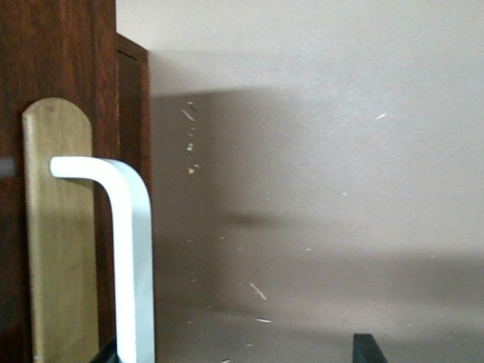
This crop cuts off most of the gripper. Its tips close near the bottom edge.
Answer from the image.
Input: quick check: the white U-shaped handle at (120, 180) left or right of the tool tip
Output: left
